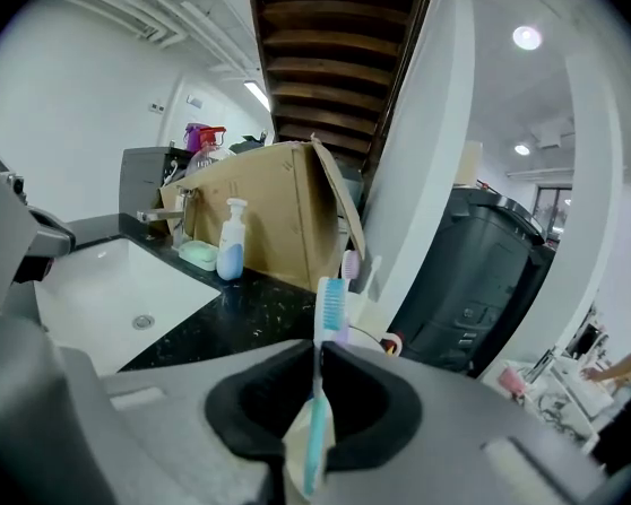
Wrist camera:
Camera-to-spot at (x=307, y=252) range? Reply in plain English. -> Maybe 367 mm.
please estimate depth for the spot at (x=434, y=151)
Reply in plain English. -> Close to 436 mm.
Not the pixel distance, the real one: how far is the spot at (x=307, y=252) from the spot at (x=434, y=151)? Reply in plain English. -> Straight line: 522 mm.
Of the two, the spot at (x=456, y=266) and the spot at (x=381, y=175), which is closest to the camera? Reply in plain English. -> The spot at (x=456, y=266).
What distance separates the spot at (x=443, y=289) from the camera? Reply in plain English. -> Roughly 599 mm.
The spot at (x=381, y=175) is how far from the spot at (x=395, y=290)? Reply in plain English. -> 1363 mm or so.
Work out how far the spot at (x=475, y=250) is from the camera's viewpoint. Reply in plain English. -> 524 mm.
